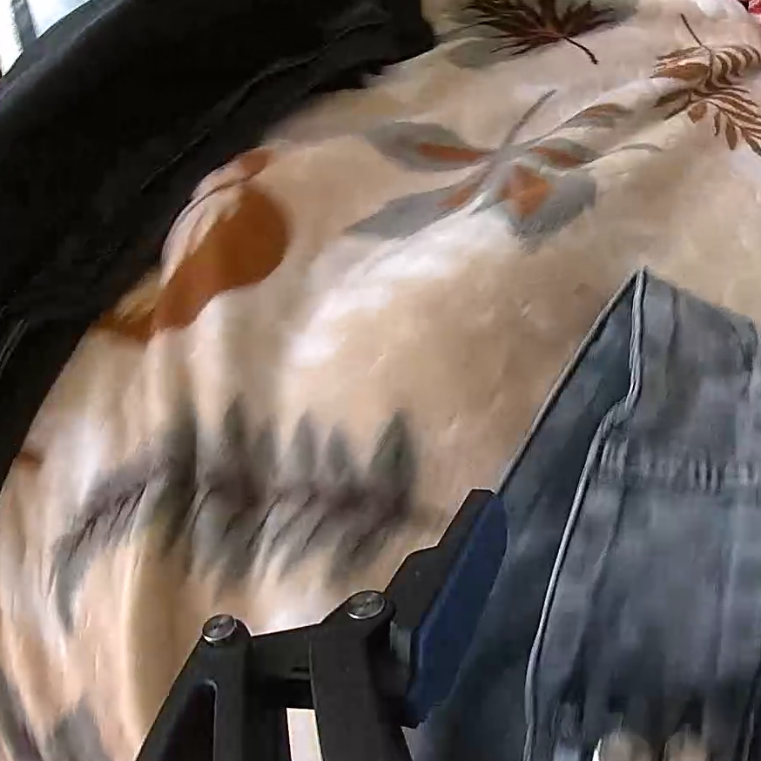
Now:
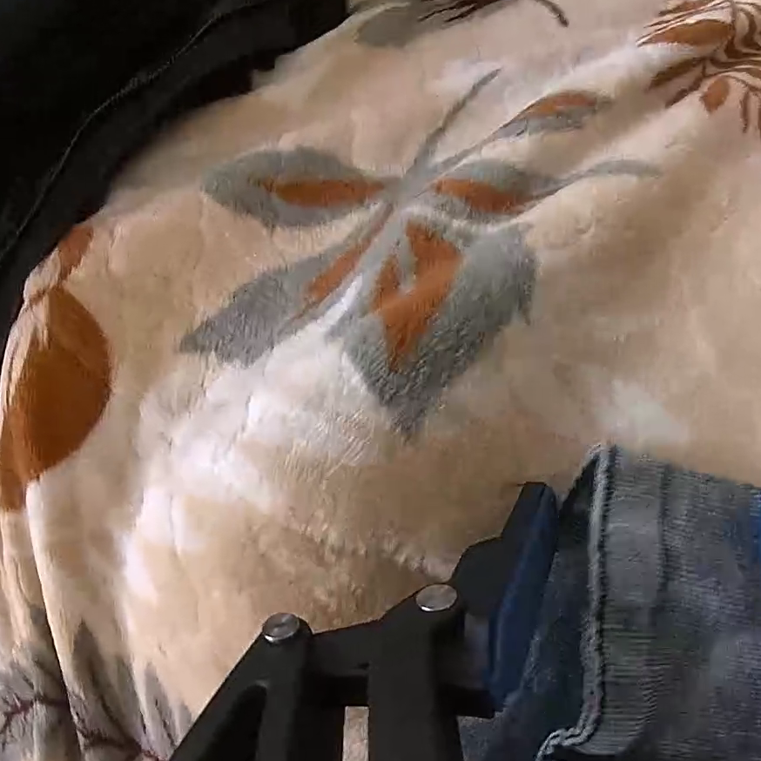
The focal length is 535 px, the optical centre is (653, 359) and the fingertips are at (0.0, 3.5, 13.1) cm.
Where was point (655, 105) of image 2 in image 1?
[658, 117]
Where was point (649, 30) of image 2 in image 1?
[654, 69]
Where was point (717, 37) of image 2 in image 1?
[700, 75]
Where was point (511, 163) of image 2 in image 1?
[573, 141]
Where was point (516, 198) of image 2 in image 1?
[577, 160]
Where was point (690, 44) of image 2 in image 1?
[682, 79]
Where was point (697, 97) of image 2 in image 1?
[685, 113]
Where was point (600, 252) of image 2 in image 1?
[631, 186]
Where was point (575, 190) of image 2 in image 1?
[614, 155]
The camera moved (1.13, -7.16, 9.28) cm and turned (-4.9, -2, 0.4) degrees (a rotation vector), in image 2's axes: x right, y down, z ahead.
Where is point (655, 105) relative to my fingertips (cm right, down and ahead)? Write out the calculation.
Match in image 1: (658, 117)
Lens distortion: too large to triangulate
Depth by eye ≈ 18.5 cm
Right of the camera ≈ 0.1 cm
Down from the camera ≈ -9.5 cm
From the fingertips = (right, down, depth) − fingertips = (0.1, -9.5, 18.5) − (0.0, 3.5, 13.1) = (0.1, -13.0, 5.4) cm
Would the fingertips close on that exact spot? no
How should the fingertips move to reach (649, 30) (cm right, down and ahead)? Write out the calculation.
Match in image 1: (654, 69)
Lens distortion: too large to triangulate
Depth by eye ≈ 20.8 cm
Right of the camera ≈ -0.2 cm
Down from the camera ≈ -14.8 cm
From the fingertips = (right, down, depth) − fingertips = (-0.2, -14.8, 20.8) − (0.0, 3.5, 13.1) = (-0.2, -18.3, 7.7) cm
Would the fingertips close on that exact spot? no
